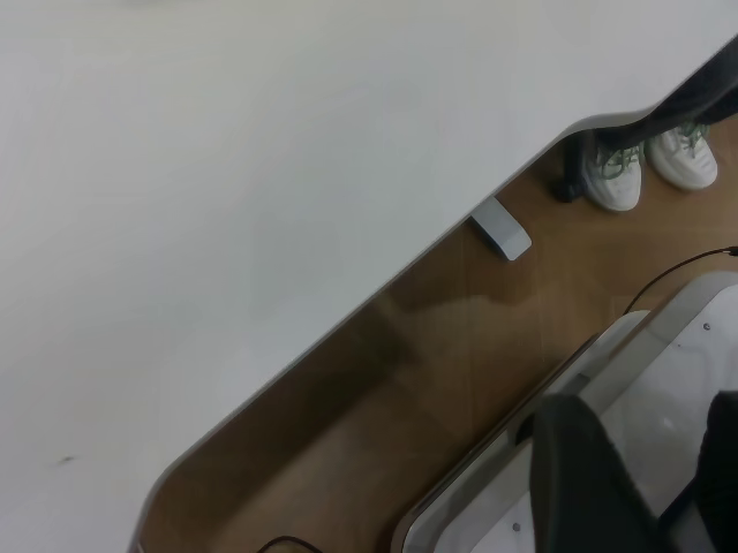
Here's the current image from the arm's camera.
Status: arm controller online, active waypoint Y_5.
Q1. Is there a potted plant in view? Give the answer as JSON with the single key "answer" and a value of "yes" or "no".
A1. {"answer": "no"}

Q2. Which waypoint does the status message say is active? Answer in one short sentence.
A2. The active waypoint is Y_5.

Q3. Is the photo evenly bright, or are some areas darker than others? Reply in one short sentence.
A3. Some areas are darker than others, with a shadow falling across the brown floor.

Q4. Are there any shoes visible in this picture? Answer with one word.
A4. Yes

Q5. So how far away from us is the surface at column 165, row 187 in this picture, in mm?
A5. 368 millimeters

